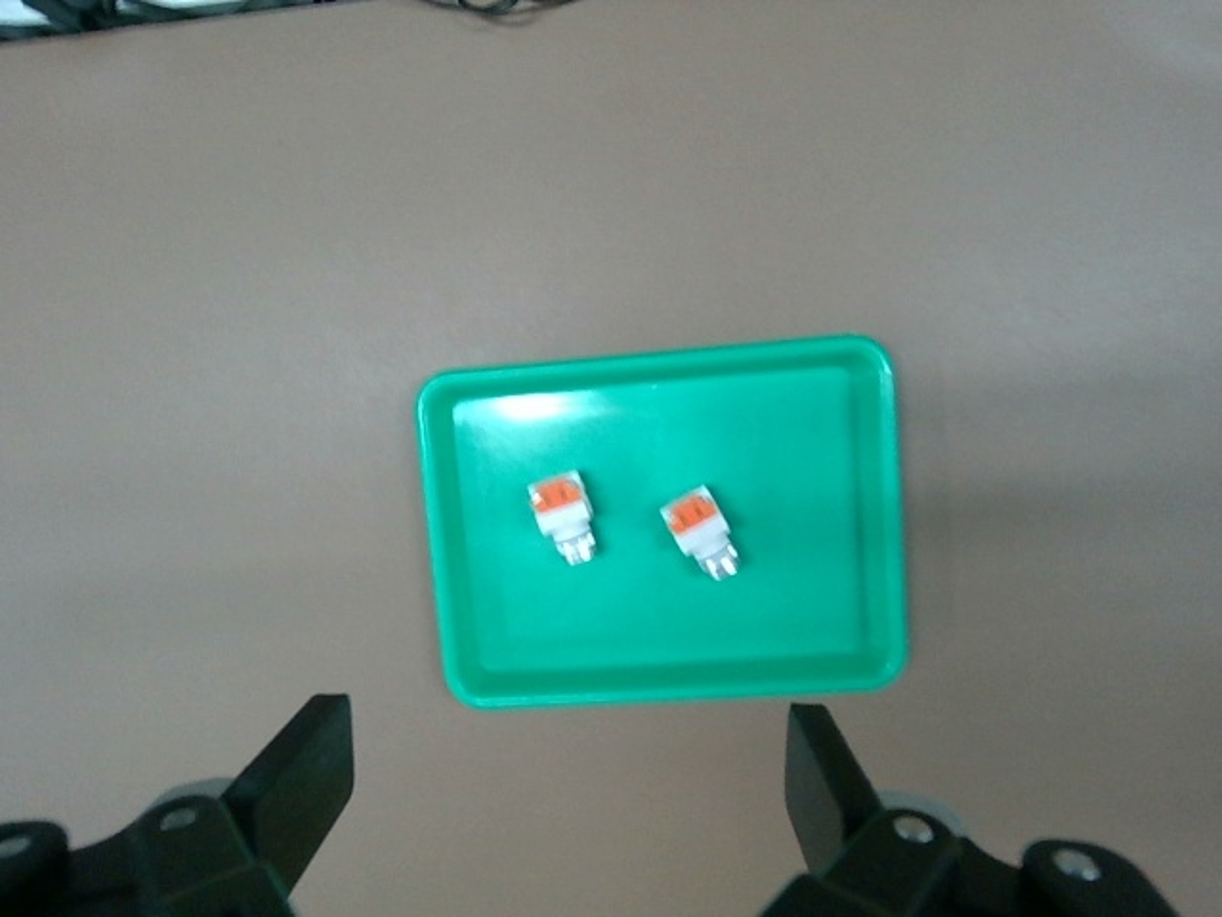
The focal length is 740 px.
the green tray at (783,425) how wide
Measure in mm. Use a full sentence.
The span of the green tray at (783,425) from edge to edge is 338 millimeters.

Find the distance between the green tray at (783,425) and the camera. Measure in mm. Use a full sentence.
The green tray at (783,425) appears at a camera distance of 540 millimeters.

